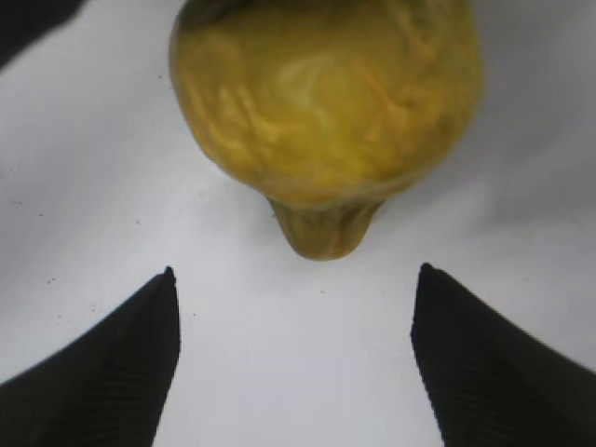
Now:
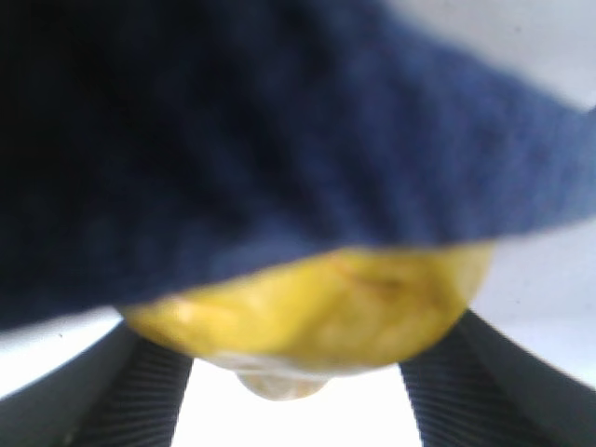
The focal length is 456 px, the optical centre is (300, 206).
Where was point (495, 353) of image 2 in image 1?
on the gripper
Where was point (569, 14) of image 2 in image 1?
out of view
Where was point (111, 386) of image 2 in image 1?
on the gripper
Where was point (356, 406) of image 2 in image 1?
[371, 288]
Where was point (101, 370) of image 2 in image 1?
on the gripper
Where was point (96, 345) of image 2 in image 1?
on the gripper
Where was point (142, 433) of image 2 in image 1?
on the gripper
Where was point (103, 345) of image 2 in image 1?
on the gripper
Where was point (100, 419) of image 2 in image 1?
on the gripper
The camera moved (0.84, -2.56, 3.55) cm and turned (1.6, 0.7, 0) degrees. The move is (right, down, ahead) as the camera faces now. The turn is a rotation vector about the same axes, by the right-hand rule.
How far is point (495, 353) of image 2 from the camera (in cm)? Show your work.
Match in image 1: it moves with the camera, so can't triangulate
Depth ~ 8.0 cm
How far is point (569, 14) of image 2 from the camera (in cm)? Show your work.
Match in image 1: out of view, so can't triangulate
Depth ~ 11.3 cm
